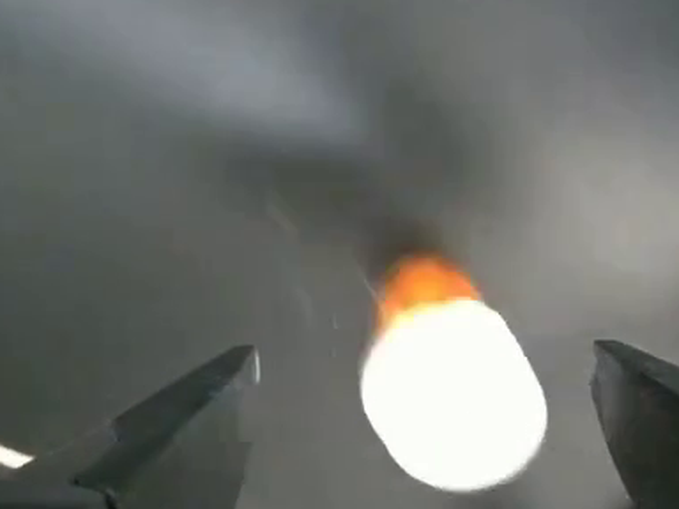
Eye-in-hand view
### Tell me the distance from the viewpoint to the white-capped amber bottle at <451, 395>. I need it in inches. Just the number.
6.1

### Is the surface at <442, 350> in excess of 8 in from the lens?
Nope

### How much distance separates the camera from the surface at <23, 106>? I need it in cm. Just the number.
21.0

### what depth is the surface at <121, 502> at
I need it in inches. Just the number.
2.4

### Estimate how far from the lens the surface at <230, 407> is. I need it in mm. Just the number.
91

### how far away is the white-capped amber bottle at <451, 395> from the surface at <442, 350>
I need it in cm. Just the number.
1.3

